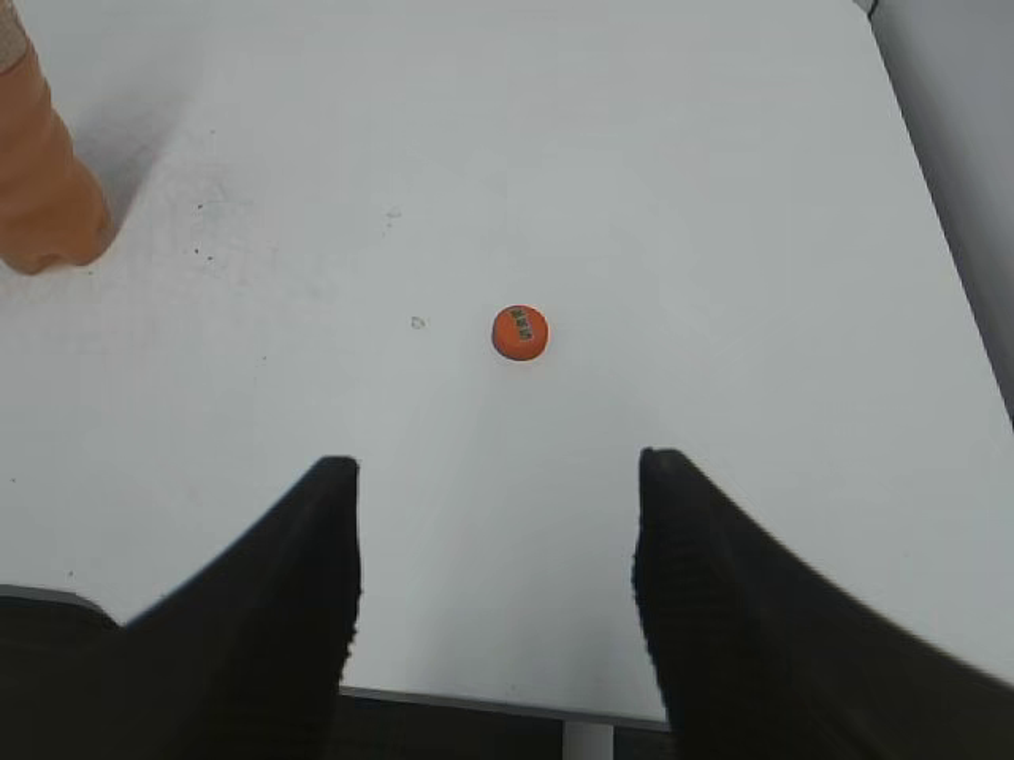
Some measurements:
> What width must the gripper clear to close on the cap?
Approximately 1.2 inches.
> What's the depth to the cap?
The depth is 15.8 inches.
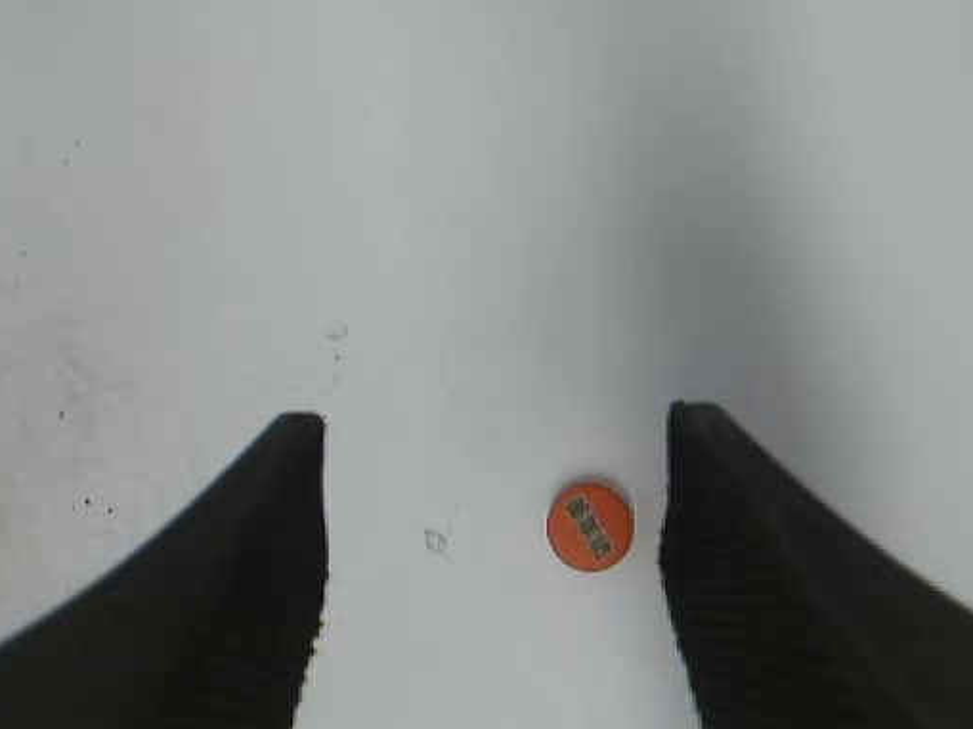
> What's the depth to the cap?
The depth is 12.3 inches.
